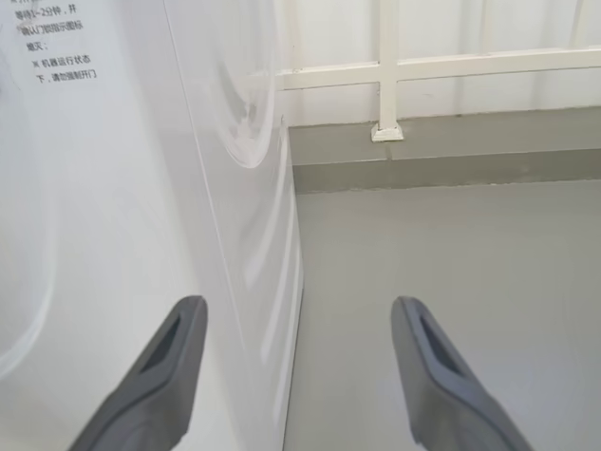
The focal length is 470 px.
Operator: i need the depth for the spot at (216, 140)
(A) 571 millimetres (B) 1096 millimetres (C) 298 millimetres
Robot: C
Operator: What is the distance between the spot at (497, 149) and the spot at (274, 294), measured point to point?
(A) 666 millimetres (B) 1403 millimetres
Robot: A
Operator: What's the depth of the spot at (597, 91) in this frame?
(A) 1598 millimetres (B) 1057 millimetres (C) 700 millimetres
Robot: B
